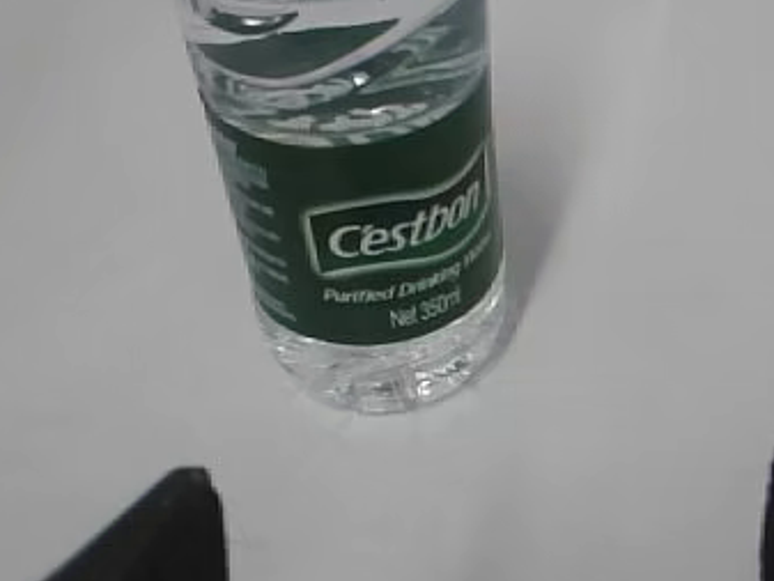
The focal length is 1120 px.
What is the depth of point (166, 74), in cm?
39.2
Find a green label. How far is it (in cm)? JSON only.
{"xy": [387, 237], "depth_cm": 22.9}
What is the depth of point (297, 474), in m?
0.257
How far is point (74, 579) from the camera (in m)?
0.092
